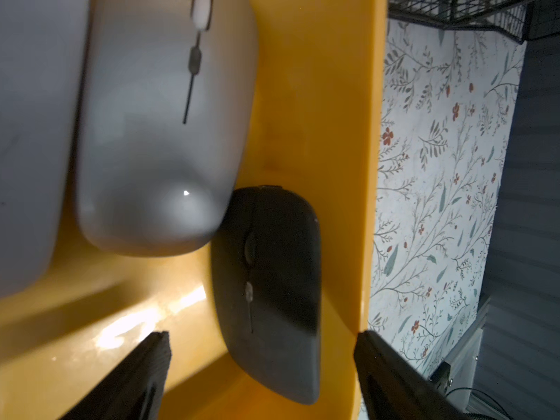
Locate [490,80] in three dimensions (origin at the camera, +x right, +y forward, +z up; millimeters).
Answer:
(249, 305, 144)

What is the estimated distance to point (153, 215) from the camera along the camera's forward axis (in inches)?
3.00

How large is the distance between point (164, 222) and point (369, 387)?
0.092 m

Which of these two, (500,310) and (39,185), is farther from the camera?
(500,310)

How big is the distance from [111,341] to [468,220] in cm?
43.6

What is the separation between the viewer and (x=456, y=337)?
449 millimetres

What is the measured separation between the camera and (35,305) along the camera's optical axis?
0.254 feet

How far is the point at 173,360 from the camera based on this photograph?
0.115 m

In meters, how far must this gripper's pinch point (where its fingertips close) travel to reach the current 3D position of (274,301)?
0.017

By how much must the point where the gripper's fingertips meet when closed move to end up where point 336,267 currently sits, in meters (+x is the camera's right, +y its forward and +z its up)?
(0.032, 0.006, 0.028)

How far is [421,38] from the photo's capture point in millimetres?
201

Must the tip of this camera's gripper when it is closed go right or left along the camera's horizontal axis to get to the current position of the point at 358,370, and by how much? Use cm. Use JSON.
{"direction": "right", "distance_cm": 3.9}

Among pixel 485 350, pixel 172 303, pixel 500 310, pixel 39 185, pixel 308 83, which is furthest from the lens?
pixel 485 350

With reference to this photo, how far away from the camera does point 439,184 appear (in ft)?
0.916

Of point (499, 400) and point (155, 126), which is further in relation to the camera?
point (499, 400)

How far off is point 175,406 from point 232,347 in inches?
1.56

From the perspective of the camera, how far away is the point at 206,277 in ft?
0.393

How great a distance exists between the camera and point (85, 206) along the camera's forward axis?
6.7 cm

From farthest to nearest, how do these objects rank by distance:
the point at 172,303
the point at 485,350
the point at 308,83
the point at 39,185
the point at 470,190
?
1. the point at 485,350
2. the point at 470,190
3. the point at 172,303
4. the point at 308,83
5. the point at 39,185

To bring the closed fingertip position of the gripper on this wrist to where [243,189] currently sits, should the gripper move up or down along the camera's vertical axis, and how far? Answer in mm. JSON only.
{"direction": "up", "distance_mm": 59}

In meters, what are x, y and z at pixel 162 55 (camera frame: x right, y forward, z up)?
(-0.035, 0.068, 0.043)

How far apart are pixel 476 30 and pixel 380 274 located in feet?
0.750

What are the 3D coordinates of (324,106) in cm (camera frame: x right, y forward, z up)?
(1.6, 8.7, 3.5)

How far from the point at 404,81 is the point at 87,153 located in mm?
219

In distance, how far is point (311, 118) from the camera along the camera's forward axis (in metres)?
0.091

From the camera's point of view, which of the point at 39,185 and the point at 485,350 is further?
the point at 485,350

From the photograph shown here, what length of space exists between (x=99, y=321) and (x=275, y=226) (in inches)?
3.24
